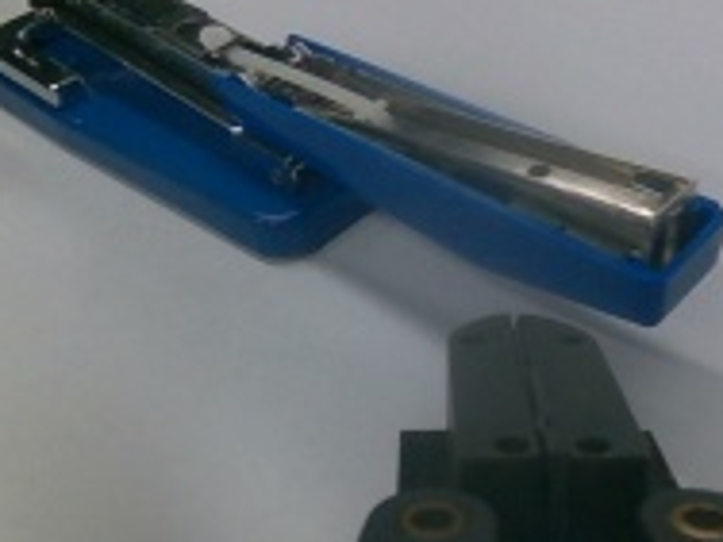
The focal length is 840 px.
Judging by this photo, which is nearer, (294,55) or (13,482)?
(13,482)

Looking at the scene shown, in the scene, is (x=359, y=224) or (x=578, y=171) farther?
(x=359, y=224)

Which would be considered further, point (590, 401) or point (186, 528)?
point (186, 528)

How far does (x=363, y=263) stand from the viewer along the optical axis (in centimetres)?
18.8

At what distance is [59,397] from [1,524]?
0.092 feet

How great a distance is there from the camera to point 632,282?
13.0 centimetres

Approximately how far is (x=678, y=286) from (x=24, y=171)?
0.17 metres

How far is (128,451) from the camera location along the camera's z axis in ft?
0.52

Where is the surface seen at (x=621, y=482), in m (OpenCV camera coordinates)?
(0.024, 0.019, 0.073)

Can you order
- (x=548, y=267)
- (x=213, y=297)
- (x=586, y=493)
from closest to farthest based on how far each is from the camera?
1. (x=586, y=493)
2. (x=548, y=267)
3. (x=213, y=297)

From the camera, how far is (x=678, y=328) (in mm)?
164

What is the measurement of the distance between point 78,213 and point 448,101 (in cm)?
9.8

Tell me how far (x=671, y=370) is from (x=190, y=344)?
0.10 meters

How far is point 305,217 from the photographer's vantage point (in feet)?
0.62

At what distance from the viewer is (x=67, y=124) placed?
0.745 feet

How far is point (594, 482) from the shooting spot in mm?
73

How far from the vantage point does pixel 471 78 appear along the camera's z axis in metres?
0.24

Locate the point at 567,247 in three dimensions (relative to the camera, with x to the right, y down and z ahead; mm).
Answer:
(34, -4, 136)

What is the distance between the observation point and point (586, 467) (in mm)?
73

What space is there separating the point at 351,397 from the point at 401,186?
1.64 inches

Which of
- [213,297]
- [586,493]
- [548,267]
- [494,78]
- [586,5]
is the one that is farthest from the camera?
[586,5]

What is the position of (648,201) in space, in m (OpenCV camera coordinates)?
(0.046, -0.011, 0.132)

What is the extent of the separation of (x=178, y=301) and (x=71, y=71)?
0.278 ft
